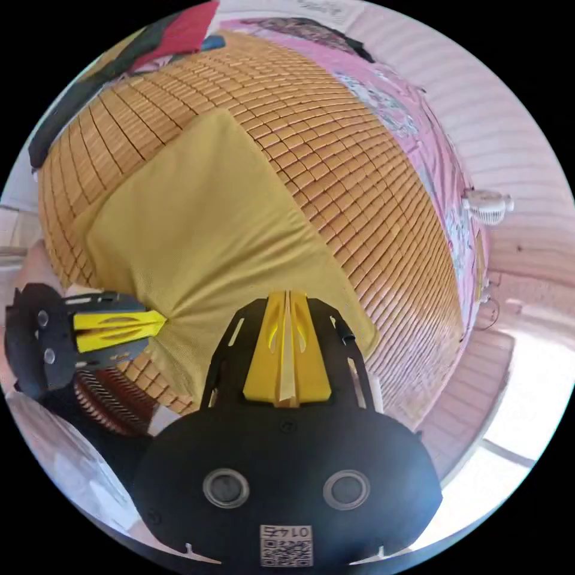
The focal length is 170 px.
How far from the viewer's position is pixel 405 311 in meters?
0.341

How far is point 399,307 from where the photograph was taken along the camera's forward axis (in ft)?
1.096

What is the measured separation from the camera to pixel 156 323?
0.636 ft

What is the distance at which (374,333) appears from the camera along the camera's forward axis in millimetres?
312

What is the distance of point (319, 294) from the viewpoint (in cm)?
26.0

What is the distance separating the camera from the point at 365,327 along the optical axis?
29.9cm

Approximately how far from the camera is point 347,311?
0.278m
